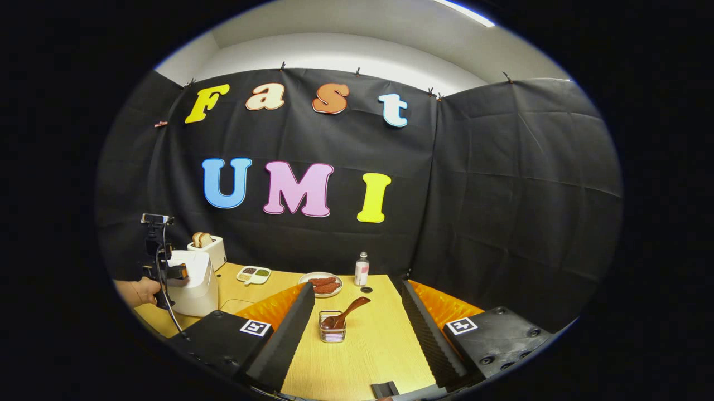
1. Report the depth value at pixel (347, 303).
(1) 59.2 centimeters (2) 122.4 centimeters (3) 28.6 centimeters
1
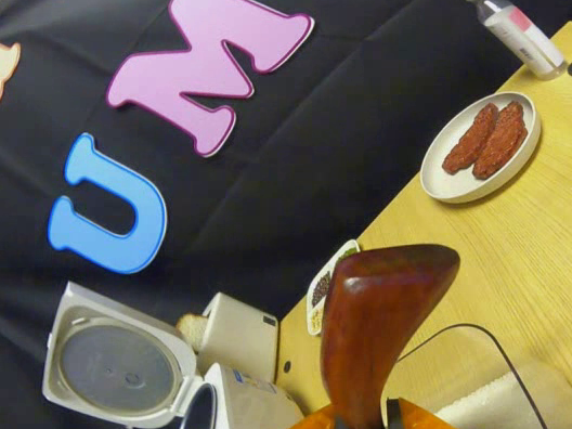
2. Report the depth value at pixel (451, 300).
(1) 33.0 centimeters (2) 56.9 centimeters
1
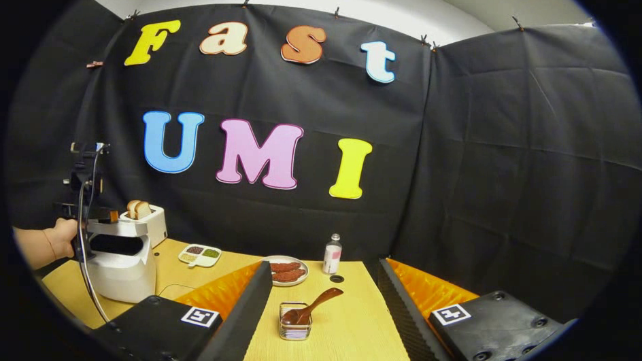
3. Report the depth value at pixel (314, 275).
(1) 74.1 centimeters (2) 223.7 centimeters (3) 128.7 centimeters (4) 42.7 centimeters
1
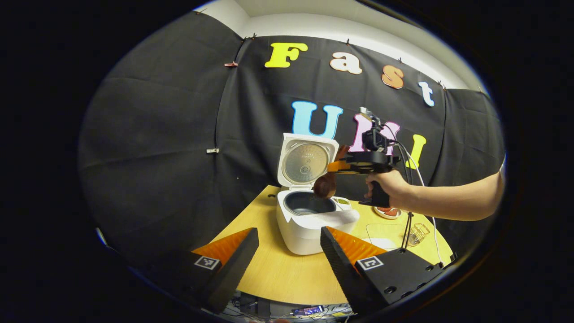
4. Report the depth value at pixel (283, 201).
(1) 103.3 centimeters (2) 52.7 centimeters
2
